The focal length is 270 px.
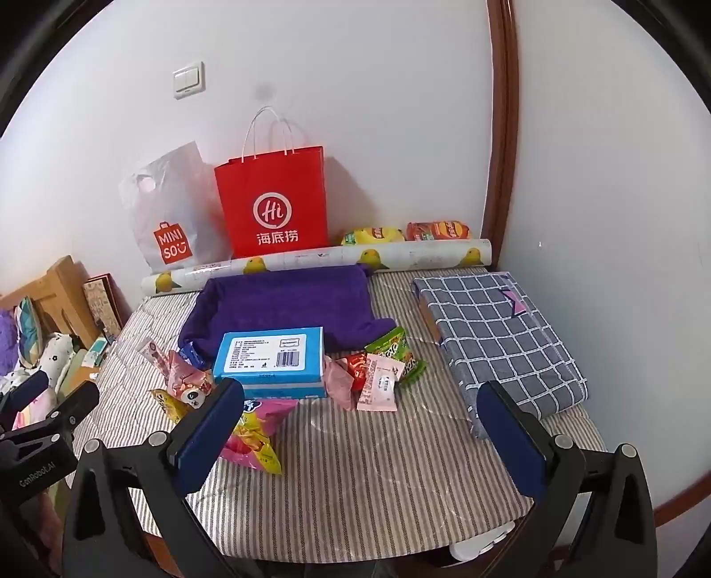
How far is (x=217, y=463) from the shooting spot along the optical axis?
0.27 metres

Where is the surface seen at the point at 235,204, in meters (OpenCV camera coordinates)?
(-0.268, -0.210, 0.514)

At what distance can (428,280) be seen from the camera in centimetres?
52.6

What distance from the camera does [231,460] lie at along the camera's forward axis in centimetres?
26.7

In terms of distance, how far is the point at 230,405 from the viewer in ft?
0.31

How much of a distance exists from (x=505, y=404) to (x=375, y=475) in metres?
0.26

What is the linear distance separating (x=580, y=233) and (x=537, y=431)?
563mm

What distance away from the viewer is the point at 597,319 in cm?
40.3

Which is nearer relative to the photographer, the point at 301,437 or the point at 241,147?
the point at 301,437

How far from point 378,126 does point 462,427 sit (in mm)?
642

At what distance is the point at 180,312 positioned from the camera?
51.7cm

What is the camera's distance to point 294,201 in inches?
20.88

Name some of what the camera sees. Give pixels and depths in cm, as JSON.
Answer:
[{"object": "pink sachet", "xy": [377, 384], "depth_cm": 35.3}, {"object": "folded checked cloth", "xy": [497, 338], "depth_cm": 41.2}]

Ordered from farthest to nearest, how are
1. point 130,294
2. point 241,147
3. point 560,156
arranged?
1. point 130,294
2. point 241,147
3. point 560,156

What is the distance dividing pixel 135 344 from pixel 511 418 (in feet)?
2.11

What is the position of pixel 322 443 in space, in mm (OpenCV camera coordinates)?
(-48, 176, 309)

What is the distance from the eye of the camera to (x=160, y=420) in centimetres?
30.8

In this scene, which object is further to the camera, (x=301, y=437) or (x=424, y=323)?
(x=424, y=323)
